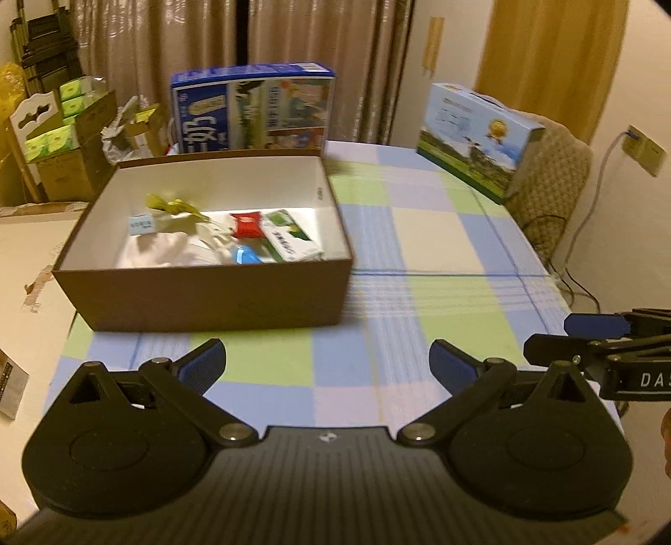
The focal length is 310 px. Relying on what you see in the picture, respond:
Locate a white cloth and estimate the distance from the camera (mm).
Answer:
[164,250], 380 mm

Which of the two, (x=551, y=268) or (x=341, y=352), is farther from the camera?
(x=551, y=268)

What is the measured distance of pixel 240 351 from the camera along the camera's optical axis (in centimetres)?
34.4

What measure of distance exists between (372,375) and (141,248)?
34.8cm

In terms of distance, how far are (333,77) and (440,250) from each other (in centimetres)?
35.3

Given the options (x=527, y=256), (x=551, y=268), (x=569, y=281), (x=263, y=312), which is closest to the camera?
(x=263, y=312)

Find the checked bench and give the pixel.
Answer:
(440, 235)

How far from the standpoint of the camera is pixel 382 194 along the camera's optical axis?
61.0 cm

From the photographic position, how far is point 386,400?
31.8cm

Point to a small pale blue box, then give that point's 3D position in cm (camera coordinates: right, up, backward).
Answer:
(141, 224), at (-24.8, 5.3, -35.7)

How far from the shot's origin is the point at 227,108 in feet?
1.46

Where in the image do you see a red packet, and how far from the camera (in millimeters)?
(248,224), 427 millimeters

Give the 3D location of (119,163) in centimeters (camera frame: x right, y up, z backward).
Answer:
(-33.9, 16.4, -40.2)

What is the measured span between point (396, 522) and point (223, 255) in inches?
17.36

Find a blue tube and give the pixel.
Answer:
(245, 255)

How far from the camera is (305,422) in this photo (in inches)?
11.51

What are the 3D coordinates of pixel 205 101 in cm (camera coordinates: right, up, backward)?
(-19.7, 26.0, -41.9)

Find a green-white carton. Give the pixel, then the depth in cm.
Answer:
(292,241), 43.9 cm

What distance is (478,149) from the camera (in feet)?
2.05

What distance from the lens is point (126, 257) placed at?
0.38m

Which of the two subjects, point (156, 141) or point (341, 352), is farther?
point (156, 141)

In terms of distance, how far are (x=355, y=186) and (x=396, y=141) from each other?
1022 mm

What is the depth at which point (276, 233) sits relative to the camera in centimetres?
44.7
